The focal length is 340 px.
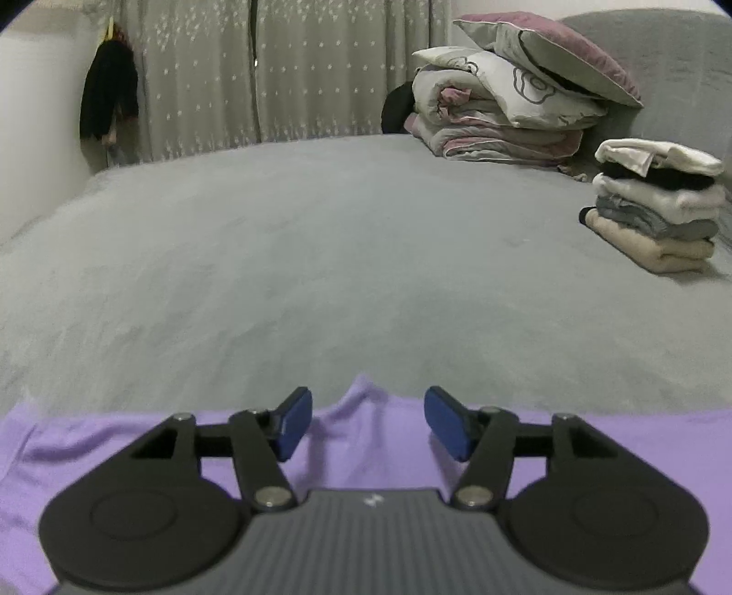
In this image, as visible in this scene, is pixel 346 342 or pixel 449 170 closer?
pixel 346 342

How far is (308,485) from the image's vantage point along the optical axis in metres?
0.149

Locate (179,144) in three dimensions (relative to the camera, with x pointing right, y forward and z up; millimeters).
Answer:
(-1468, 2029, 1284)

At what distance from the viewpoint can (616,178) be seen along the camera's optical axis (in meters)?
0.380

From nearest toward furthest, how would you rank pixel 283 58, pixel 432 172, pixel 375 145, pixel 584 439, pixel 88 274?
1. pixel 584 439
2. pixel 88 274
3. pixel 432 172
4. pixel 375 145
5. pixel 283 58

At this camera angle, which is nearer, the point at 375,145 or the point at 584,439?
the point at 584,439

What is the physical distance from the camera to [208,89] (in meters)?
1.845

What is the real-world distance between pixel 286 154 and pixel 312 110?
1.479 meters

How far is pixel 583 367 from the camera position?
216 millimetres

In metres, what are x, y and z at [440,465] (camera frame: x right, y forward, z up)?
(0.033, 0.159, -0.076)

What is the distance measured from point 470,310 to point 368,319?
85mm

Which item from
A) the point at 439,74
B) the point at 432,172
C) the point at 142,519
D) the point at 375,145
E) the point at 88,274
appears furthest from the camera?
the point at 375,145

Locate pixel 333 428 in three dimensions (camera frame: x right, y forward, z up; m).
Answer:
(-0.022, 0.177, -0.061)

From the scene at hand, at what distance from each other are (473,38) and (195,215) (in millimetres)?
1150

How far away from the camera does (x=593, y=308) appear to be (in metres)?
0.278

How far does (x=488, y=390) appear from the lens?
205 millimetres

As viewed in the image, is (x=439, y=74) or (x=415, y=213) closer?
(x=415, y=213)

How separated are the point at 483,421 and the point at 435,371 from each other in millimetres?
121

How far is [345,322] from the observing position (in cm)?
26.5

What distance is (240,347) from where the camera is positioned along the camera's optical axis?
24.2 cm

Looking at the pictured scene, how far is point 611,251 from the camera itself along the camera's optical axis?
39.9cm

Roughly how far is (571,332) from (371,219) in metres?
0.301

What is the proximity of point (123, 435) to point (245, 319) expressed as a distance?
0.141 m
